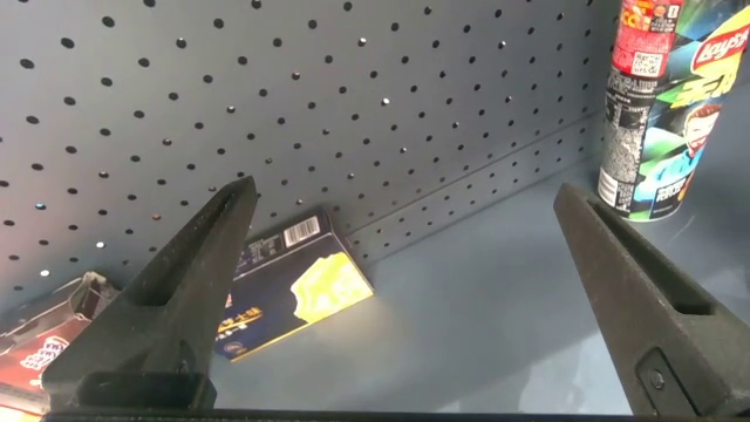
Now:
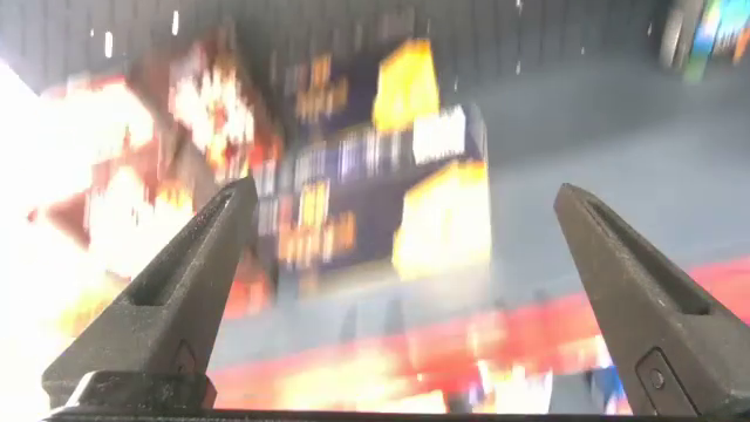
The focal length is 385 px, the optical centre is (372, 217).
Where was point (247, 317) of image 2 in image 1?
out of view
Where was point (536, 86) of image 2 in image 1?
[473, 241]
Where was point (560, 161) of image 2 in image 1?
[517, 367]
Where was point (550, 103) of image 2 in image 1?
[492, 269]
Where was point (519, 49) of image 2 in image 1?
[447, 207]
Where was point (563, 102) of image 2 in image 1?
[506, 266]
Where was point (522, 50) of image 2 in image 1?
[450, 207]
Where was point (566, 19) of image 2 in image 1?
[492, 170]
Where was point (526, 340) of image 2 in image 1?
out of view
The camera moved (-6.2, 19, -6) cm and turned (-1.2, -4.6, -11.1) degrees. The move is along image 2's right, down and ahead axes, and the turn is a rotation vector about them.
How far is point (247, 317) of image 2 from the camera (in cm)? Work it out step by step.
In image 1: out of view, so can't triangulate
Depth ~ 32.1 cm
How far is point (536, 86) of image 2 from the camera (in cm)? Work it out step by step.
In image 1: (473, 241)
Lens distortion: small
Without the rotation = (473, 241) rotated by (1.2, 4.6, 11.1) degrees = (500, 256)
Parallax in y = 256 - 86 = 170 px
Pixels from centre = 256 - 217 = 39 px
Depth = (focal length * move down - pixels from centre * move ahead) / parallax = (385 * 19 - 39 * (-6)) / 170 = (7315 - (-234)) / 170 = 7549 / 170 = 44.4 cm
